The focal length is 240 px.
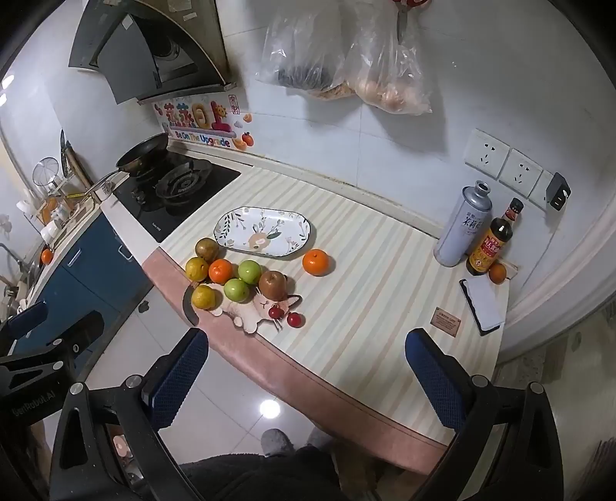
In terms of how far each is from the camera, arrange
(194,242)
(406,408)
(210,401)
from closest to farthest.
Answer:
(406,408) → (194,242) → (210,401)

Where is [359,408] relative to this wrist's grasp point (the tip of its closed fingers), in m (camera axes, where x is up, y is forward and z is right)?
(-0.250, 0.266, 0.103)

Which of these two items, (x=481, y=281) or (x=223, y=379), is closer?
(x=481, y=281)

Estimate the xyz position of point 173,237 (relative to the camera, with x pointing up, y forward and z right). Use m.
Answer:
(0.079, 0.690, -0.432)

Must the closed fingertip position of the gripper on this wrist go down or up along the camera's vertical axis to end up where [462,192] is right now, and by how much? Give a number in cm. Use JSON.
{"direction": "up", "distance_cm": 18.9}

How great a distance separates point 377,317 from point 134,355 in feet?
5.21

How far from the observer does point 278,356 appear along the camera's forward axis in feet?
1.54

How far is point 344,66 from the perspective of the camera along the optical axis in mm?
365

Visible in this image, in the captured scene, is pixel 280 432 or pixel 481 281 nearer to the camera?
pixel 481 281

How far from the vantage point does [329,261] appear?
598 millimetres

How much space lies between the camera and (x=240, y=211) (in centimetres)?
69.6

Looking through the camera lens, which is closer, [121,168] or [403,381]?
[403,381]

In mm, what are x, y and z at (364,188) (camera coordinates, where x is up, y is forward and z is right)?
(221, 676, 173)

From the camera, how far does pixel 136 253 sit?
0.67 m

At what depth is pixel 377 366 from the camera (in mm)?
441

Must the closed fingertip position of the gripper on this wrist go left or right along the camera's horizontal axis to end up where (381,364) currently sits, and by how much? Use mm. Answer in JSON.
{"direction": "right", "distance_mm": 154}

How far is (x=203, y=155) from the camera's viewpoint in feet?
3.27

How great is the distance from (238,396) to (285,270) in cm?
91.5

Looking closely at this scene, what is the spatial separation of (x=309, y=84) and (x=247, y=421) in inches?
54.79

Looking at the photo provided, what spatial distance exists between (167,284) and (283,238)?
0.36 metres

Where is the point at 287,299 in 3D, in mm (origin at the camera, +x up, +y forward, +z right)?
(-86, 545, -43)

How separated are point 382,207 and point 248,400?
3.674 feet

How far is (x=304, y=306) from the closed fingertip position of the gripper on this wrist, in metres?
0.41

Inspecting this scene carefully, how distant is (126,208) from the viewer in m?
0.83

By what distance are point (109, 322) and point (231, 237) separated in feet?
4.61

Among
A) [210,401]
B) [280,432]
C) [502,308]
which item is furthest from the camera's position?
[210,401]

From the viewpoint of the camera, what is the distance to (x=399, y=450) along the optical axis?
1.088 feet
